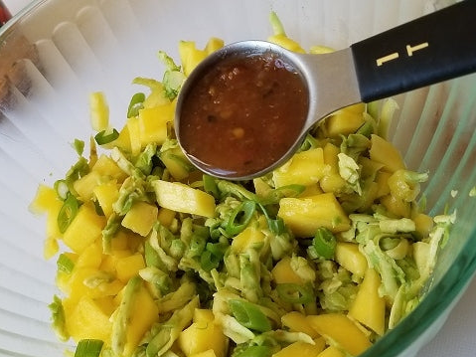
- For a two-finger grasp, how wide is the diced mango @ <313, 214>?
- 0.5 inches
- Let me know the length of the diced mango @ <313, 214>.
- 1.0 inches
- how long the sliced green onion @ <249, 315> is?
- 0.7 inches
